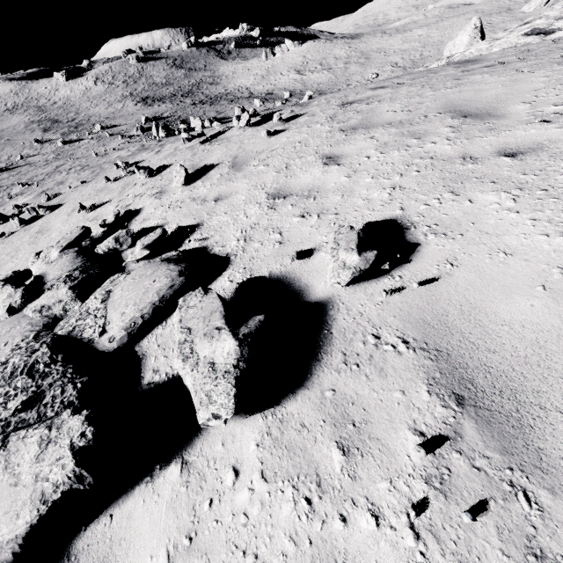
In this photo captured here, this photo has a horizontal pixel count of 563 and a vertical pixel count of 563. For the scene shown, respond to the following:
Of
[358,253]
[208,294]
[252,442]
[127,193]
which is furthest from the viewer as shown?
[127,193]

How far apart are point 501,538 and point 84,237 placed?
6.78m

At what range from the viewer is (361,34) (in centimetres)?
6694

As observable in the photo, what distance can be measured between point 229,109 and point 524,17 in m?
49.7

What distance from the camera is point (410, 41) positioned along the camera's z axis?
53406 mm

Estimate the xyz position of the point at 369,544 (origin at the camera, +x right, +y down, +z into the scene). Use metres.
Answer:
(0.42, 1.27, 1.36)

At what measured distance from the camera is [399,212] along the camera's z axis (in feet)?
9.85

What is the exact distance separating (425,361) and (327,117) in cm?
613

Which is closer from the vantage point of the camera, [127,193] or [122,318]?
[122,318]

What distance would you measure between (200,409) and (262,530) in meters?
0.78

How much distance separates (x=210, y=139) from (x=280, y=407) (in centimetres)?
950

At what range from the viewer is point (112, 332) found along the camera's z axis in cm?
310

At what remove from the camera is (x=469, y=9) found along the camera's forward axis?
56344mm

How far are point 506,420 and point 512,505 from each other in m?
0.38

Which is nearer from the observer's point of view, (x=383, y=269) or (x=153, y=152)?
(x=383, y=269)

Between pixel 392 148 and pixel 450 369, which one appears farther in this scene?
pixel 392 148

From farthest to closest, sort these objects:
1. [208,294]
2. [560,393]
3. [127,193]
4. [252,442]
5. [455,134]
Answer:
[127,193] → [455,134] → [208,294] → [252,442] → [560,393]

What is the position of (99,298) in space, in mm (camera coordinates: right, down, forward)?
(-2212, 209, 3428)

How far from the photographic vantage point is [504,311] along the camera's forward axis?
1.89 metres

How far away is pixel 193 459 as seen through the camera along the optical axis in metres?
1.98

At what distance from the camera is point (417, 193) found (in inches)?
123

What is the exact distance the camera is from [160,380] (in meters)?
2.61

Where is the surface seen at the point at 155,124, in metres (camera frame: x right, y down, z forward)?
(-12.49, -15.54, 27.86)
